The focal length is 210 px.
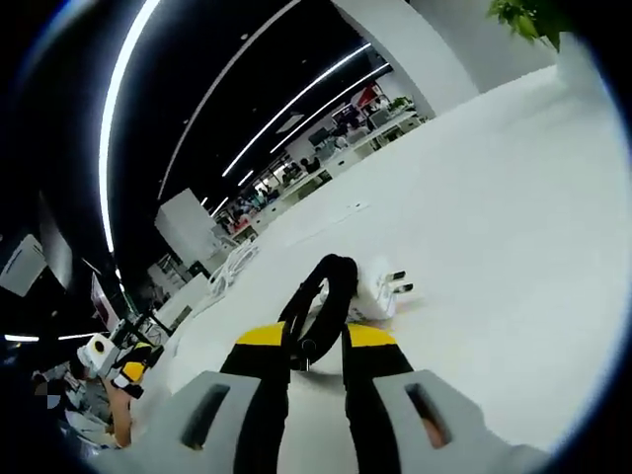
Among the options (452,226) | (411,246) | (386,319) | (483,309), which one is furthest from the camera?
(411,246)

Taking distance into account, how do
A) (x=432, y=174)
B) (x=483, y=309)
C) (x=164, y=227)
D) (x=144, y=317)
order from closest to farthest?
(x=483, y=309) < (x=432, y=174) < (x=144, y=317) < (x=164, y=227)

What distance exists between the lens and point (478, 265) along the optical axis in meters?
0.115

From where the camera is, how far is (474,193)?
176 millimetres

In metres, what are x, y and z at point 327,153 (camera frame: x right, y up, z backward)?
(0.202, 1.426, -3.390)

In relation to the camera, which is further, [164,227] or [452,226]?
[164,227]

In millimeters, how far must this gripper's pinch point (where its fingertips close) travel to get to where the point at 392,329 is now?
44

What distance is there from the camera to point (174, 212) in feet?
15.052

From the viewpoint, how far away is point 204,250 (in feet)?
15.754

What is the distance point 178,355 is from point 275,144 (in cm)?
551.4

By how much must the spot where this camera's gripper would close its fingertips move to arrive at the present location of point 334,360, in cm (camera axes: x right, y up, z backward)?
(0.3, -3.9, -0.9)

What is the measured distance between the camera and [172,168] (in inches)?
143.97

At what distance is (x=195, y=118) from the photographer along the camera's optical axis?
2.685 meters

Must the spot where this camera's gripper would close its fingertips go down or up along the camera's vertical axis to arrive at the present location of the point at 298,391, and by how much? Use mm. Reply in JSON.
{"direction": "down", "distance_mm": 65}

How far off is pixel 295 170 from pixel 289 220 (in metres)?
4.593

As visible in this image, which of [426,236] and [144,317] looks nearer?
[426,236]

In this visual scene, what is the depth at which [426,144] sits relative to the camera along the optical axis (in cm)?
44.3

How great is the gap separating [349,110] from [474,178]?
17.531 ft

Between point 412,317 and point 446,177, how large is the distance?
21.9cm

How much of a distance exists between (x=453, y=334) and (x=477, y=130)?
417mm

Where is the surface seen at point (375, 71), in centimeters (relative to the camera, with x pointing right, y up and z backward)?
(154.7, 424.3, -396.0)

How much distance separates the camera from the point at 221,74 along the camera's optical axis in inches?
82.95

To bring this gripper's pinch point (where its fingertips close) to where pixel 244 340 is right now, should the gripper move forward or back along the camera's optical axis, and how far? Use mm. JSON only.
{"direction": "back", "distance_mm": 40}

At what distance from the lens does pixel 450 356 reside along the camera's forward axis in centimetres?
8.3

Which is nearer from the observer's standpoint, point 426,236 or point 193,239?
point 426,236

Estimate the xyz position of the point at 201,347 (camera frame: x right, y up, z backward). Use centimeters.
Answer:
(-22.0, -21.4, -31.9)

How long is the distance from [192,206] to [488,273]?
19.897 ft
